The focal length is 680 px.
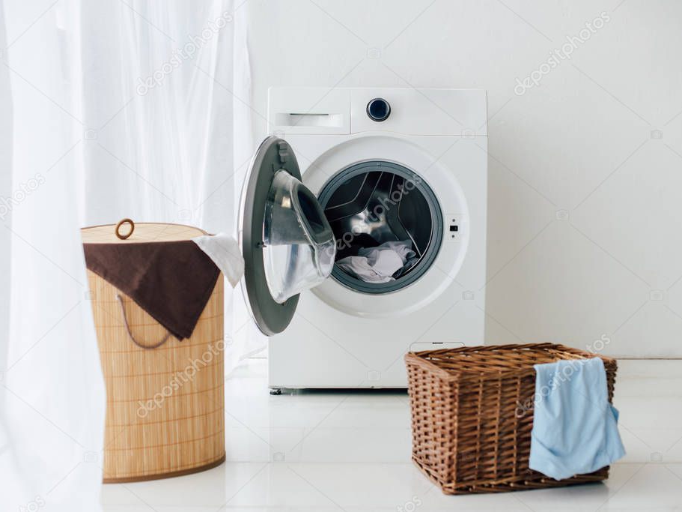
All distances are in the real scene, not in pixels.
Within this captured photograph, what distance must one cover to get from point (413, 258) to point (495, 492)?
2.95 feet

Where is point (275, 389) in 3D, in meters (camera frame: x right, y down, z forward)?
(-0.21, 0.44, 2.22)

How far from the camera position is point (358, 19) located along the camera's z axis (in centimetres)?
266

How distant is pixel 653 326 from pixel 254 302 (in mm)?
1976

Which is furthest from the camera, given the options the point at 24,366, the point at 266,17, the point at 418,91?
the point at 266,17

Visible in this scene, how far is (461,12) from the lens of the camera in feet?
8.79

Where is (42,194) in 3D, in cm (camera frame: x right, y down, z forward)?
(-41, -8, 92)

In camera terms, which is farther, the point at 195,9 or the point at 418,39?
the point at 418,39

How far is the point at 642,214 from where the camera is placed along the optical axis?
2766 millimetres

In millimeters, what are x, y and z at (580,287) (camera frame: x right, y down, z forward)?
(972, 128, 2773)

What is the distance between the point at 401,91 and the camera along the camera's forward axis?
2.14 meters

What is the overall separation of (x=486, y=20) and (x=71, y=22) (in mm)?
1767

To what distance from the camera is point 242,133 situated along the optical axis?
2514mm

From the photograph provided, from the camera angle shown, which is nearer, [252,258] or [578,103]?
[252,258]

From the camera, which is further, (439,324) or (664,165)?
(664,165)

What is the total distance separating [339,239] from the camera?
2.21 metres

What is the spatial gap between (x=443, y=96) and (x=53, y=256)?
149 centimetres

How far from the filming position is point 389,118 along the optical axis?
7.01ft

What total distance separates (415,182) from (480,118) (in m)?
0.29

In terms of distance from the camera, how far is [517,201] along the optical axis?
2.74 m

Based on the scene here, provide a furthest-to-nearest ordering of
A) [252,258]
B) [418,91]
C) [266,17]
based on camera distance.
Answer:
1. [266,17]
2. [418,91]
3. [252,258]

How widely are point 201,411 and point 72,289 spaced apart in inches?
25.8

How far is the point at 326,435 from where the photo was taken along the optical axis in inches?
72.2
